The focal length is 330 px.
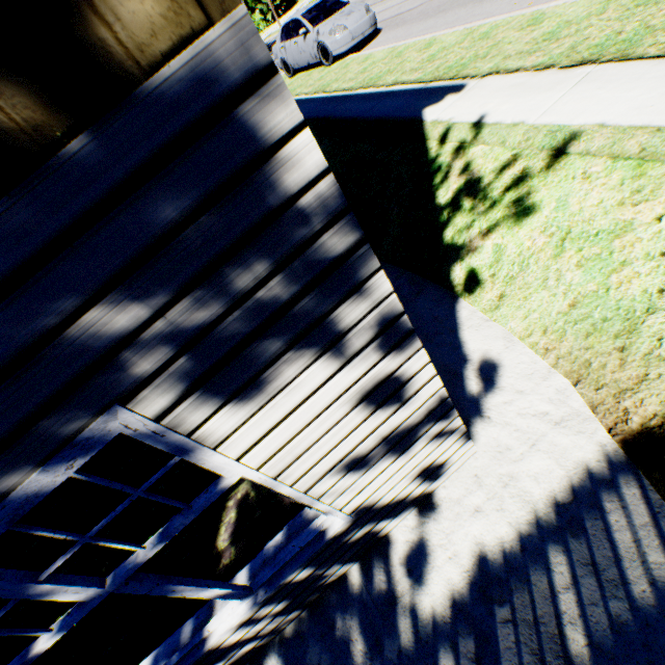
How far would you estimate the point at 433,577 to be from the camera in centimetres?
281

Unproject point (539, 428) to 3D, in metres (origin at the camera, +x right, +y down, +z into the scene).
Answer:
(1.92, 0.89, 3.08)

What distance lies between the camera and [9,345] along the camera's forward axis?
1003 millimetres

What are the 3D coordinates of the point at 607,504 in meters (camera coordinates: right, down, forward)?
(2.12, 1.33, 2.56)

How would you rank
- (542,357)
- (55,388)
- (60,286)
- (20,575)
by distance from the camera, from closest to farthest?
(60,286) < (55,388) < (20,575) < (542,357)

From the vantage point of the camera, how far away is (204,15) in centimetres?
85

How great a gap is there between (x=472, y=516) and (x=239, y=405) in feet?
8.26

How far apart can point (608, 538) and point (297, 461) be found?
242 cm

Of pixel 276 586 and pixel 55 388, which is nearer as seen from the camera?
pixel 55 388

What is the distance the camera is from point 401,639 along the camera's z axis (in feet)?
8.77

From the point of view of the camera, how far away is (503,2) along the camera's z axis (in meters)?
7.32

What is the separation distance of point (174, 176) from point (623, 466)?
141 inches

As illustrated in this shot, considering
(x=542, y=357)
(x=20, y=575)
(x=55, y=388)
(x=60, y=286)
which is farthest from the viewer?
(x=542, y=357)

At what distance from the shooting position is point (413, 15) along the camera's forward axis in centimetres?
1059

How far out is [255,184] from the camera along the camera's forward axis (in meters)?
1.11

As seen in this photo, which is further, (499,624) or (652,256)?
(652,256)

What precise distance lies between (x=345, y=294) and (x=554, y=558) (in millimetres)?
2695

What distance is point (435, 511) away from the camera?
3.08 metres

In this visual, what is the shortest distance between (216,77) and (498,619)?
360cm

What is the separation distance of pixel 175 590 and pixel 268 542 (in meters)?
1.77

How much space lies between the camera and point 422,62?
7191 millimetres

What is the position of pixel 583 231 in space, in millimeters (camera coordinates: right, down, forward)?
(2507, -1012, 3322)
